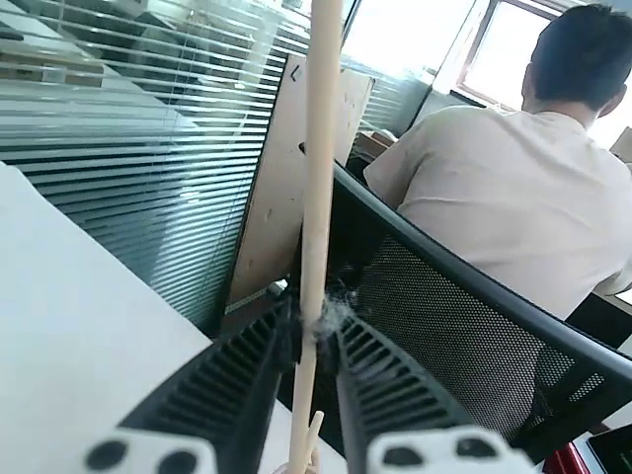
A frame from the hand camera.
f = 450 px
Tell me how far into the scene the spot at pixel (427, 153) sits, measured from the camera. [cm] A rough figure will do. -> 75 cm.
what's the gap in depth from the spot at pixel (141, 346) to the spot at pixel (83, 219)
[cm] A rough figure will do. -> 35 cm.
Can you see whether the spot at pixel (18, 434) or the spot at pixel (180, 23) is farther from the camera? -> The spot at pixel (180, 23).
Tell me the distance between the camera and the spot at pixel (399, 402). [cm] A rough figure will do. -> 9 cm.
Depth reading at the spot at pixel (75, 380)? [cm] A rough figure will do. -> 41 cm.
